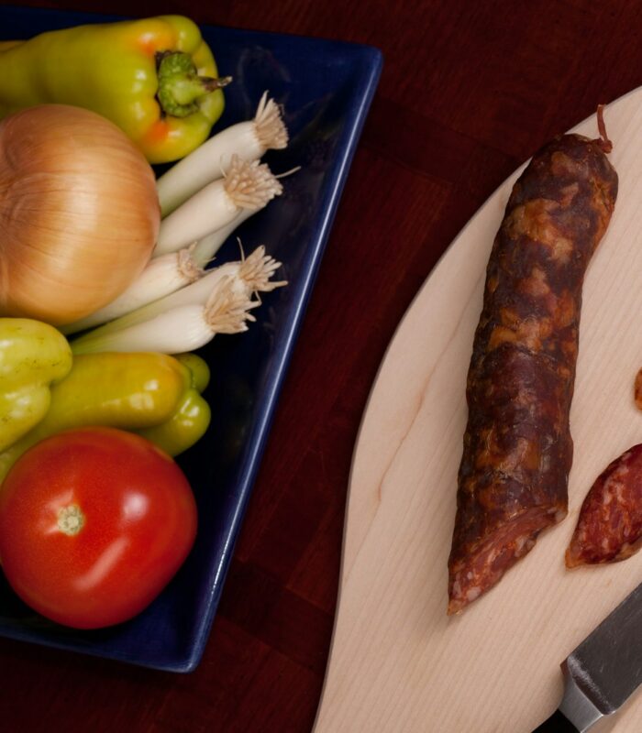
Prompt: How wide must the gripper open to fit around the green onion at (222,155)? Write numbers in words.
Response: fourteen millimetres

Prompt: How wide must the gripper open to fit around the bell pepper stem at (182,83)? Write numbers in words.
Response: twenty-three millimetres

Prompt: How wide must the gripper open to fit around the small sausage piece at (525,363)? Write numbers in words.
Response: thirty-eight millimetres

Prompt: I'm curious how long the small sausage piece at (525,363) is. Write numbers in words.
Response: one hundred ninety-two millimetres

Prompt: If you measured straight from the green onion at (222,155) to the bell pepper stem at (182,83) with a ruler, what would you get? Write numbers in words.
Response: thirty-four millimetres

